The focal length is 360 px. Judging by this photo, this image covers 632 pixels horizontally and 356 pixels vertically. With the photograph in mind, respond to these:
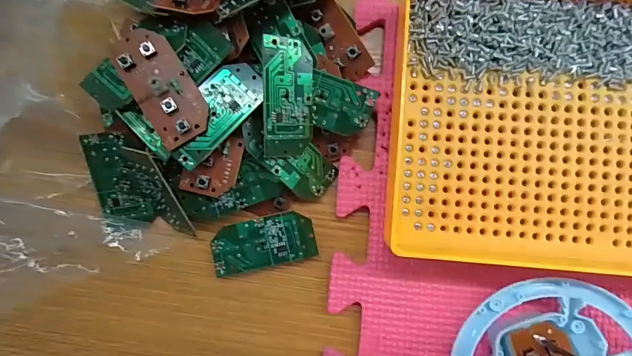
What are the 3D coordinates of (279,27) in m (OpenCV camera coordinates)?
(-0.020, -0.084, 0.202)

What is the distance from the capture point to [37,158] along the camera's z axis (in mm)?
209

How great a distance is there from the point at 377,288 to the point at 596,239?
0.119m

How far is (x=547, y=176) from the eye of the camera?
195mm

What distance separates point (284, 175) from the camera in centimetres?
20.3

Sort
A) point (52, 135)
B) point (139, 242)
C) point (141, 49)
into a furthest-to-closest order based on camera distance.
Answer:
1. point (52, 135)
2. point (139, 242)
3. point (141, 49)

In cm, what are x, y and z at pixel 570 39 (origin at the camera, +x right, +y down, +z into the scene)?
(13.7, -7.5, 19.4)

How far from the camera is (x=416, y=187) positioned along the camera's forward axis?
19.7 cm

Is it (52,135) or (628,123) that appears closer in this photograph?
(628,123)

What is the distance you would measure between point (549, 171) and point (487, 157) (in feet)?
0.110

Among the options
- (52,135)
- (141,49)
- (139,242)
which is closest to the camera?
(141,49)

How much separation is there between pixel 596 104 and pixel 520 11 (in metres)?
0.066

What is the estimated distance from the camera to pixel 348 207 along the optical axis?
0.210 meters

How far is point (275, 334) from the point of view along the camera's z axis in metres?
0.219

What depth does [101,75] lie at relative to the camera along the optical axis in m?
0.187

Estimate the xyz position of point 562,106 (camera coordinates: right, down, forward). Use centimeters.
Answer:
(13.5, -3.9, 19.7)

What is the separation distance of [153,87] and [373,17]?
0.131 metres

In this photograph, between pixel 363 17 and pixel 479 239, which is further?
pixel 363 17

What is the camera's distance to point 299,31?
0.201 metres

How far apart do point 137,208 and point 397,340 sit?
168 millimetres

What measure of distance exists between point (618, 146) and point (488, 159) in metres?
0.069

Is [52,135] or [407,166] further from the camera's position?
[52,135]

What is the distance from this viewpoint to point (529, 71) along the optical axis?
197 mm
